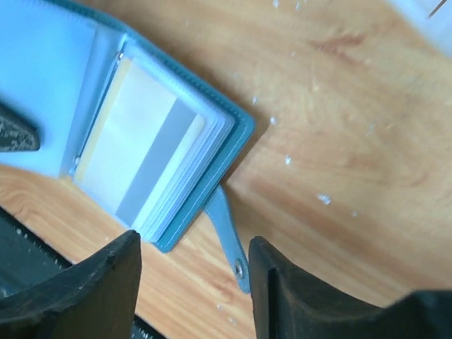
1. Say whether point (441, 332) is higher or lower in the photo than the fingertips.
Lower.
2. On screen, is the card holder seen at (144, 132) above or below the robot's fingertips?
Above.
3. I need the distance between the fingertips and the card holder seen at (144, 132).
Roughly 71 mm.
